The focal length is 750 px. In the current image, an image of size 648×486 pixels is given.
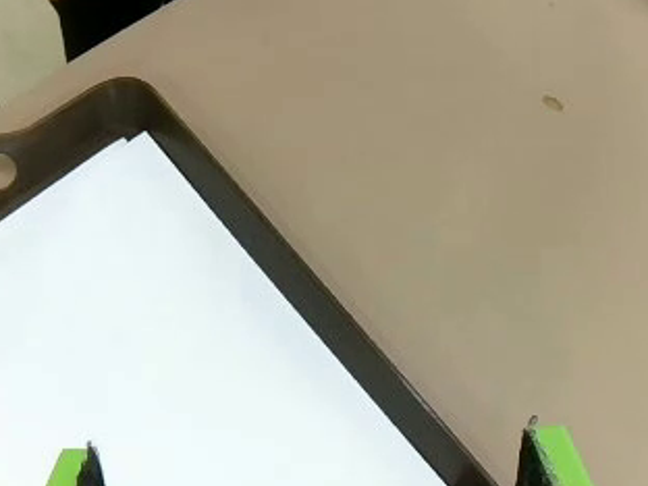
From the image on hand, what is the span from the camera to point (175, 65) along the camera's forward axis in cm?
51.3

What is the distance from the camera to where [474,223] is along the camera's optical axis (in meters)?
0.490

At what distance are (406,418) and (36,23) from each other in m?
1.417

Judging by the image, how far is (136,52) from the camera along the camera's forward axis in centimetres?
51.4

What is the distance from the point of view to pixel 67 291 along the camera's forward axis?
43.8cm

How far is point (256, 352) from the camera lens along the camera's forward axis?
437mm

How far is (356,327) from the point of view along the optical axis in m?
0.428

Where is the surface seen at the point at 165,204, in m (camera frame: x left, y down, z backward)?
(0.100, -0.024, -0.466)

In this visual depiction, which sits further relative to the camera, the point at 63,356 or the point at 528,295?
the point at 528,295

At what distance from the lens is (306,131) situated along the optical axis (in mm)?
502

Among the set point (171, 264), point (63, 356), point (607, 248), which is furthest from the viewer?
point (607, 248)

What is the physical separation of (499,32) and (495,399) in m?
0.281

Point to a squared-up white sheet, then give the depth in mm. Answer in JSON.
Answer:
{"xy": [150, 383], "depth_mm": 422}

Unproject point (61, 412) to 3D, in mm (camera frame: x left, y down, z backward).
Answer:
(151, 99, -410)

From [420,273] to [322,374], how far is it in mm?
92

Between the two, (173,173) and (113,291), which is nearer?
(113,291)

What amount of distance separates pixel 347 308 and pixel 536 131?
193 mm

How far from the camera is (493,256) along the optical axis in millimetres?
482
